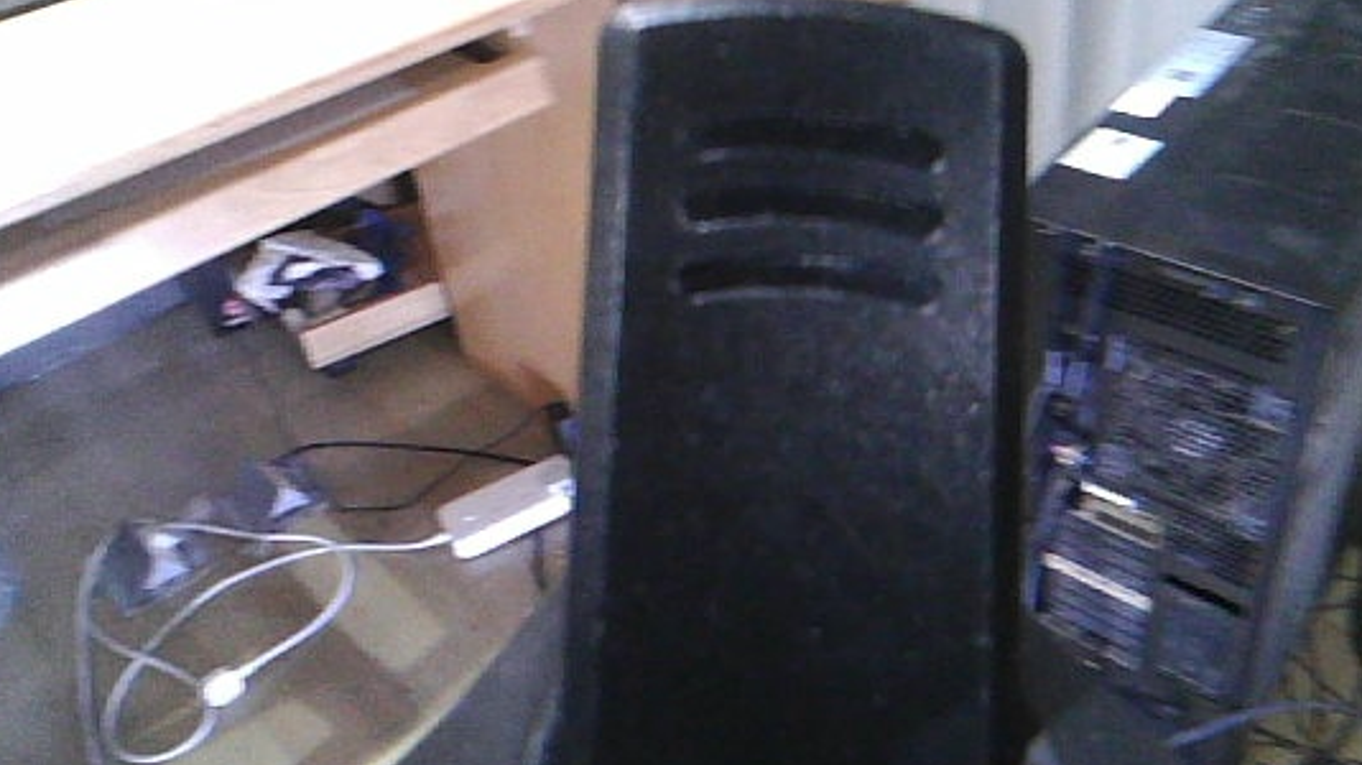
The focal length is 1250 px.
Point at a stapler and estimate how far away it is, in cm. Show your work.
Pixel: (794, 470)
Edges: (576, 500), (1013, 502)
Size in pixels = sqrt((1013 - 576)^2 + (502 - 500)^2) = 437 px
Actual size: about 3.2 cm
Depth = focal length * actual size / size in pixels = 1250 * 3.2 / 437 = 9.2 cm
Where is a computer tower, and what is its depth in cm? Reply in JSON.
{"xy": [1263, 365], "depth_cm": 89.7}
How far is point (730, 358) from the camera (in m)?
0.095
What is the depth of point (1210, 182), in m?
0.972
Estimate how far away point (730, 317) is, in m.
0.096
